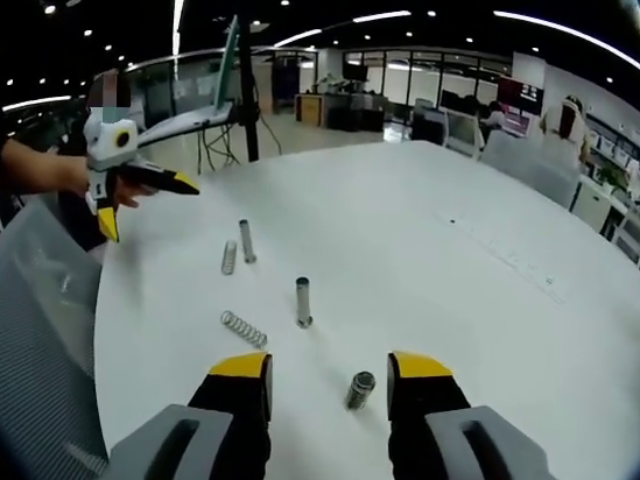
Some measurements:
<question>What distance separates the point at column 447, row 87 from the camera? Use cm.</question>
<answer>428.8 cm</answer>
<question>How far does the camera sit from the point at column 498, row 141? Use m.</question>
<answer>0.796 m</answer>
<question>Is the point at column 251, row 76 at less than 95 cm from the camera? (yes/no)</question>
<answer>Yes</answer>
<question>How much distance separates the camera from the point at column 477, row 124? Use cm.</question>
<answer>187.3 cm</answer>
